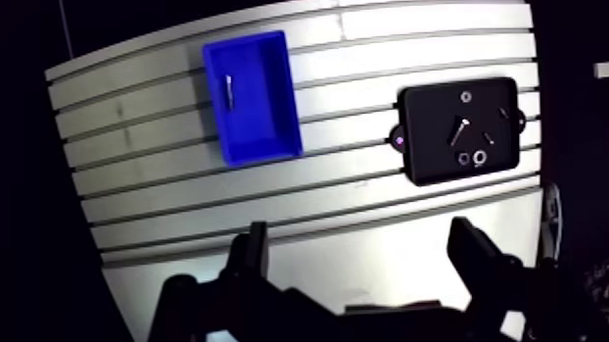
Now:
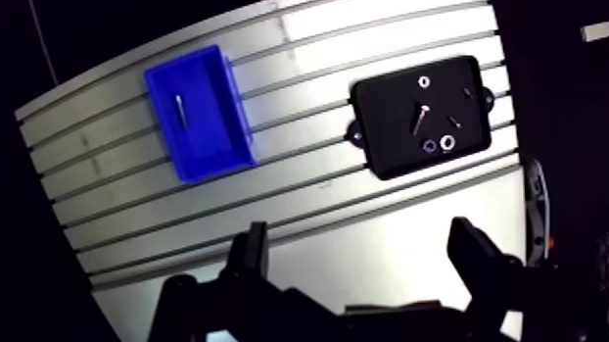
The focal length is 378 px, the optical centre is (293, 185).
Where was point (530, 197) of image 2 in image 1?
[545, 218]
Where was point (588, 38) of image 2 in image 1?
[600, 75]
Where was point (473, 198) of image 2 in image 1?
[495, 213]
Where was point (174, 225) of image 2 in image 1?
[203, 209]
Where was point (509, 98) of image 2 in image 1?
[538, 122]
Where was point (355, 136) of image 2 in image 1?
[397, 140]
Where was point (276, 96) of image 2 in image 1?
[327, 91]
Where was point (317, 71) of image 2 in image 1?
[369, 72]
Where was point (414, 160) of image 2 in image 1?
[448, 170]
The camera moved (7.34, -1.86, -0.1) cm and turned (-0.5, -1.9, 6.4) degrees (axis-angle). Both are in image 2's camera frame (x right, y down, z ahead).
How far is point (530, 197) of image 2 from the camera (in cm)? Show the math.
Match in image 1: (545, 218)
Lens distortion: too large to triangulate
Estimated depth ≈ 57.6 cm
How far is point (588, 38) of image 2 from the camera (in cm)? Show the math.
Match in image 1: (600, 75)
Lens distortion: too large to triangulate
Estimated depth ≈ 134.0 cm
